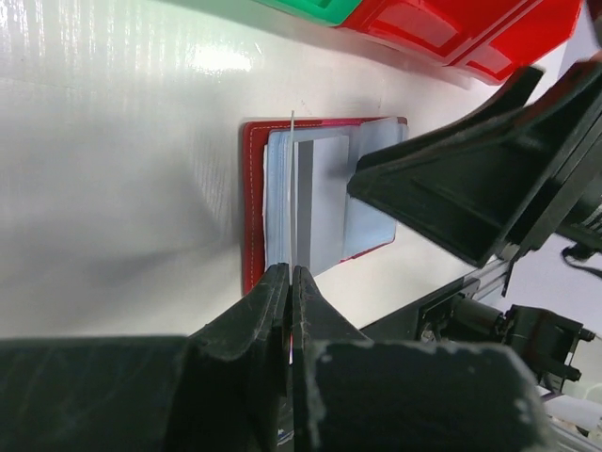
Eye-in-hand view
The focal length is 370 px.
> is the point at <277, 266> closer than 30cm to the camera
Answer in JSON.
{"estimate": true}
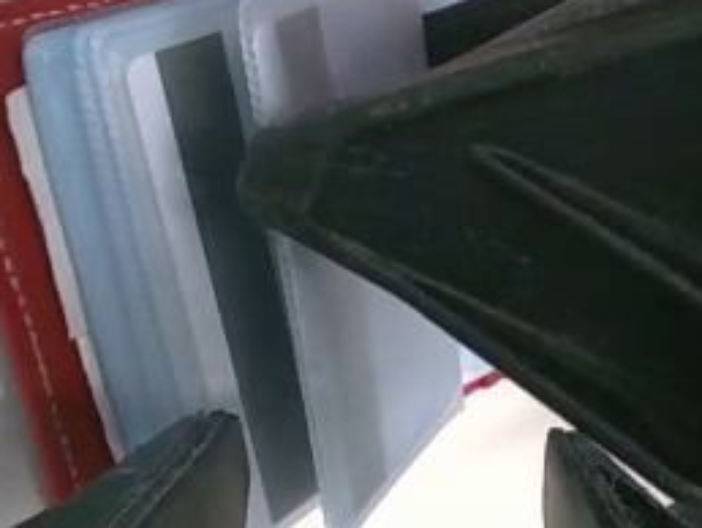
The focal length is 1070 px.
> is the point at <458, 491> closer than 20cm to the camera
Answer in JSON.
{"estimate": false}
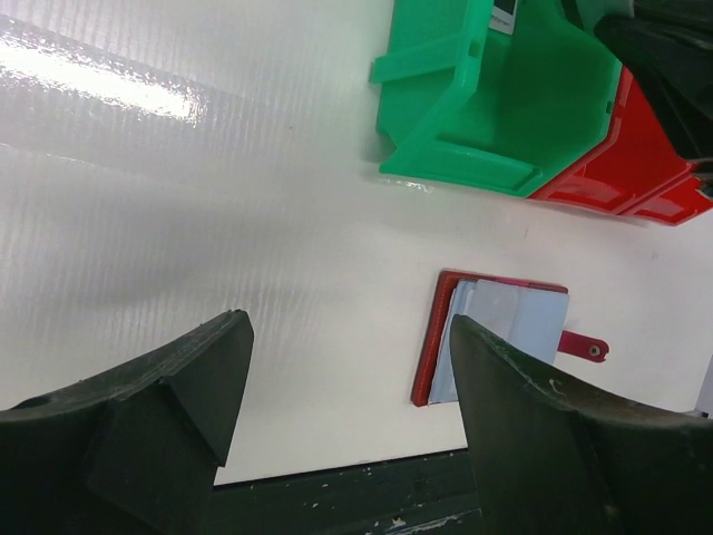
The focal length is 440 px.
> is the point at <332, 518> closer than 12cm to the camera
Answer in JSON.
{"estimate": false}
